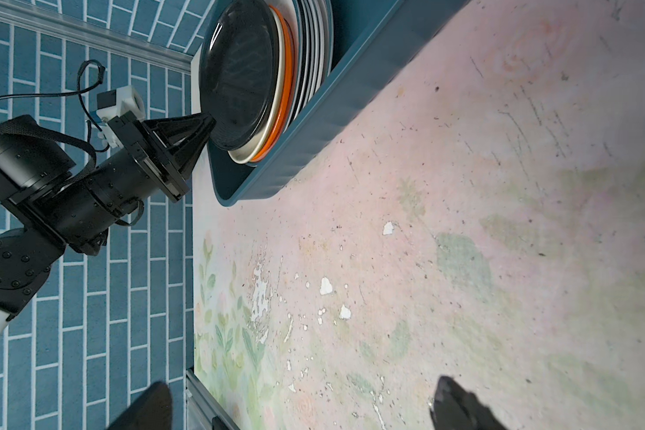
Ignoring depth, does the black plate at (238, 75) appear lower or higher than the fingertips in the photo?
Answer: The black plate at (238, 75) is higher in the photo.
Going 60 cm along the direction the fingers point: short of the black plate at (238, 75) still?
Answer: No
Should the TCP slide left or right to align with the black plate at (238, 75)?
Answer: The black plate at (238, 75)? left.
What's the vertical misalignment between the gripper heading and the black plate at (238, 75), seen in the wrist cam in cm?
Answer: Looks like 7.6 cm up.
